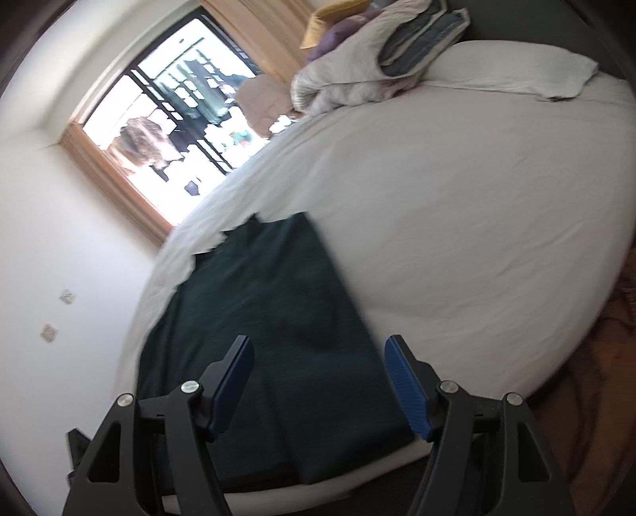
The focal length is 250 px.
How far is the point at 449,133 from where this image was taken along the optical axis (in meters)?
0.324

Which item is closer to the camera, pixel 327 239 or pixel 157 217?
pixel 327 239

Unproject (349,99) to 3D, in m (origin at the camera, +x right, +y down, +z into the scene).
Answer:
(0.132, -0.703, 0.799)

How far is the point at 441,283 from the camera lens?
184 mm

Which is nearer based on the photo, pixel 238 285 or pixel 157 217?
pixel 238 285

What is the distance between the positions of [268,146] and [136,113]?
253.9 centimetres

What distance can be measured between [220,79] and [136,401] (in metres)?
3.368

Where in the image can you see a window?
(179,119)

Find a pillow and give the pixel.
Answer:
(517, 68)

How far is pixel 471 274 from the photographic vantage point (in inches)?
6.75

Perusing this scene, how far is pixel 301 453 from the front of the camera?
5.73 inches

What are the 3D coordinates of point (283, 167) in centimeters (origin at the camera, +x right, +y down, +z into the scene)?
(-9.8, -31.6, 67.8)

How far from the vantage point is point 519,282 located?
141mm

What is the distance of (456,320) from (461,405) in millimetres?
112

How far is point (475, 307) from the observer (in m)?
0.154

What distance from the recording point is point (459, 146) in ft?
0.942

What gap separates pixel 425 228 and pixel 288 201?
307 mm

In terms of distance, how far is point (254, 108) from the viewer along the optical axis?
5.791 ft

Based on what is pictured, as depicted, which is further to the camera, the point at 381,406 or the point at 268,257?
the point at 268,257
